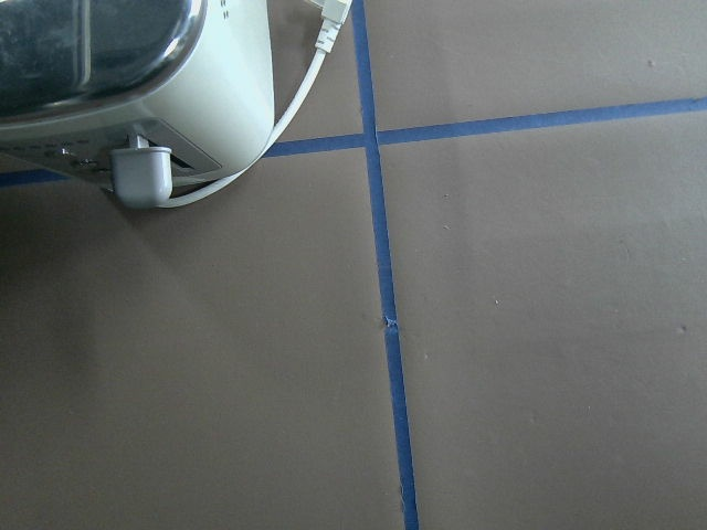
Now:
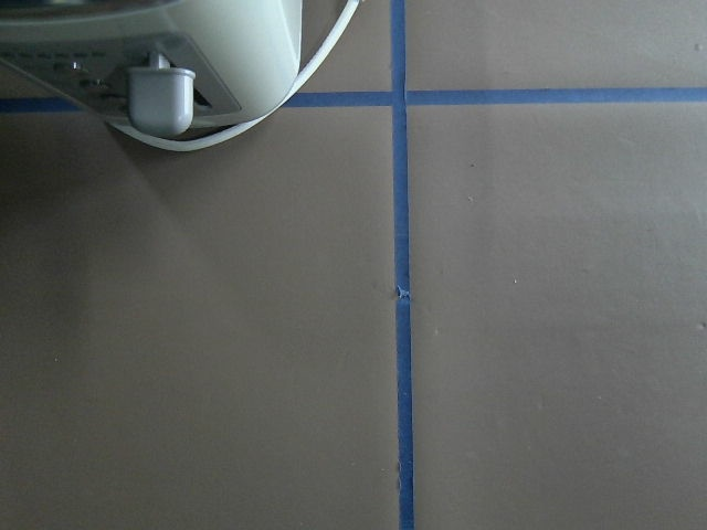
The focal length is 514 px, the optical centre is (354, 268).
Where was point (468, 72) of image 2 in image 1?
[434, 108]
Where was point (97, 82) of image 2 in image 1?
[86, 161]
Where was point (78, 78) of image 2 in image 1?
[68, 160]
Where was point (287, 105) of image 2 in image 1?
[268, 155]
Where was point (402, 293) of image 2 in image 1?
[390, 322]
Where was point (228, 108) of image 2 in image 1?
[209, 168]
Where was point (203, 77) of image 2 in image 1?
[181, 148]
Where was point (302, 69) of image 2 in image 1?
[276, 122]
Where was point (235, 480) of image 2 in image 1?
[247, 514]
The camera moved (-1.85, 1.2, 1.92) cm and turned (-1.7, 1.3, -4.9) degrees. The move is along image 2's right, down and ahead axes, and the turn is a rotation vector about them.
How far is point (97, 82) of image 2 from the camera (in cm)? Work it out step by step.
Match in image 1: (86, 161)
Lens distortion: small
Corrected for the turn = (86, 161) rotated by (1.7, -1.3, 4.9) degrees = (80, 120)
Disparity in y = 120 - 82 = 38 px
Pixels from centre = 120 - 268 = -148 px
Depth = (focal length * move down - pixels from centre * move ahead) / disparity = (514 * 1.2 - (-148) * 1.92) / 38 = (616.8 - (-284.16)) / 38 = 900.96 / 38 = 23.7 cm
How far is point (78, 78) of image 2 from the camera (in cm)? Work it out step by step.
Match in image 1: (68, 160)
Lens distortion: small
Corrected for the turn = (68, 160) rotated by (1.7, -1.3, 4.9) degrees = (62, 117)
Disparity in y = 117 - 78 = 39 px
Pixels from centre = 117 - 268 = -151 px
Depth = (focal length * move down - pixels from centre * move ahead) / disparity = (514 * 1.2 - (-151) * 1.92) / 39 = (616.8 - (-289.92)) / 39 = 906.72 / 39 = 23.2 cm
